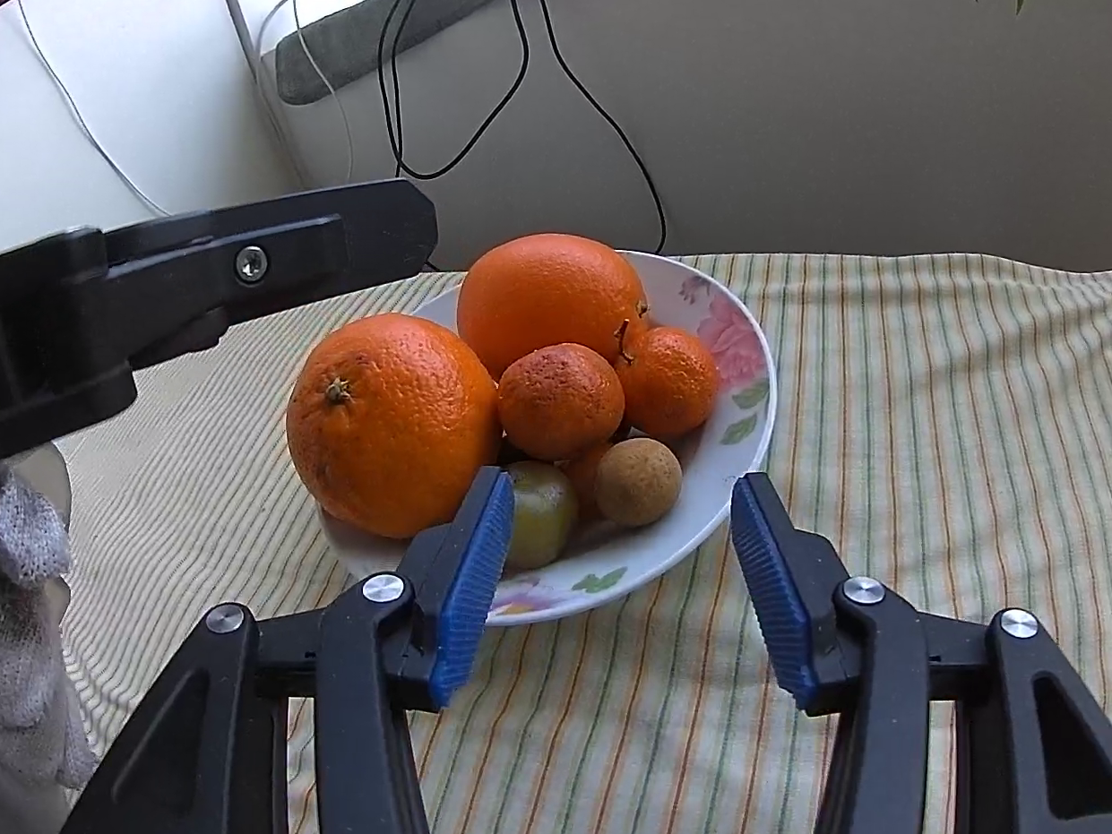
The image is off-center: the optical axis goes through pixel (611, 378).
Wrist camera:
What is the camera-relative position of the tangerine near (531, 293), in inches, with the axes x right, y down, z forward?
(-1.2, -0.7, 7.5)
